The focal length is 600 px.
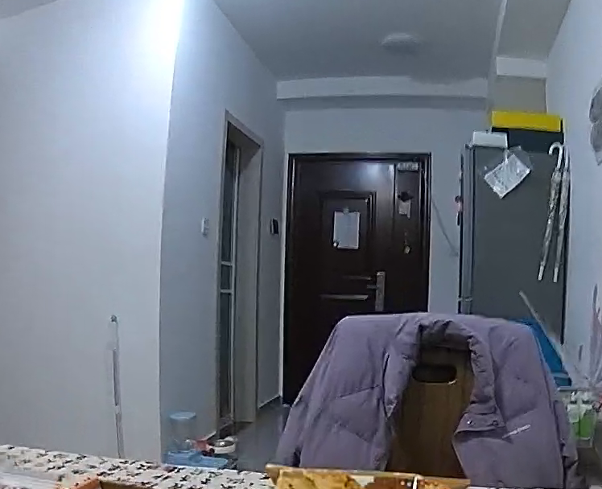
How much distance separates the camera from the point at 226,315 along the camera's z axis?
3.94m

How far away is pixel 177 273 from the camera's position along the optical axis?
307.6 centimetres

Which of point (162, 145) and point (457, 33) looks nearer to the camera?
point (162, 145)

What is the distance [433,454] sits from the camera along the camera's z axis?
1146mm

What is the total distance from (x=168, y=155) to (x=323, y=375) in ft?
6.52

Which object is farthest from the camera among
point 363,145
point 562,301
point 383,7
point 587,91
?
point 363,145

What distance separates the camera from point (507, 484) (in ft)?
3.44

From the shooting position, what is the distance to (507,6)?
2966 mm

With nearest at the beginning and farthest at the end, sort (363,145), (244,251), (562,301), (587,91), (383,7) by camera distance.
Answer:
(587,91)
(562,301)
(383,7)
(244,251)
(363,145)

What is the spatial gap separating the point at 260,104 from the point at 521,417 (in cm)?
371.5

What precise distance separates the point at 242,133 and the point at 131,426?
2108 millimetres

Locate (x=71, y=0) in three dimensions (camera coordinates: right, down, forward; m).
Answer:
(-1.325, -1.494, 3.133)

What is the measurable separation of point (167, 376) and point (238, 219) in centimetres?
151.7

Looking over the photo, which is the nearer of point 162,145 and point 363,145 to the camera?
point 162,145

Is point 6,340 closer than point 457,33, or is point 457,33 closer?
point 6,340

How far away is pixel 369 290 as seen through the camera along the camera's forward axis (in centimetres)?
483.8

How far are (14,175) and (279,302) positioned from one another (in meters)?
2.50

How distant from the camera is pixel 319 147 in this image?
4994 millimetres

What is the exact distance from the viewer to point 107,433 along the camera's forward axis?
2.83 meters

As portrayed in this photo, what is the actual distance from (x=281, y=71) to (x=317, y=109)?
1.629 feet

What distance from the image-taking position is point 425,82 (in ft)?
15.19

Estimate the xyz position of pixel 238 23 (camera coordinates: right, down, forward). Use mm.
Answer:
(-422, -1492, 3801)

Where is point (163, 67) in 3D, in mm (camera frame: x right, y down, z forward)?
(-700, -938, 2955)
